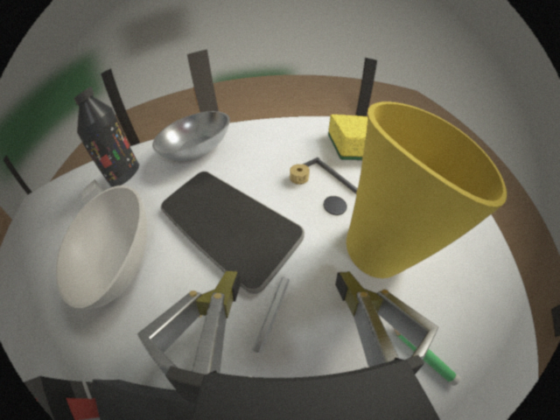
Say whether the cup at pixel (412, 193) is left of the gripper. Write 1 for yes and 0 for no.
0
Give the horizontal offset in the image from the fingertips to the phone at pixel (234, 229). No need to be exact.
left: 5 cm
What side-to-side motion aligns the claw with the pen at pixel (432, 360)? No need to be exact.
right: 11 cm
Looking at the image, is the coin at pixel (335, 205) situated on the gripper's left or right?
right
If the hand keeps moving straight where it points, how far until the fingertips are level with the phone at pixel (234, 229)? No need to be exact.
4 cm
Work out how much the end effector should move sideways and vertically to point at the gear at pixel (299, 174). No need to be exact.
right: 2 cm, up: 7 cm
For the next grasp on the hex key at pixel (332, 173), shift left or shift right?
right
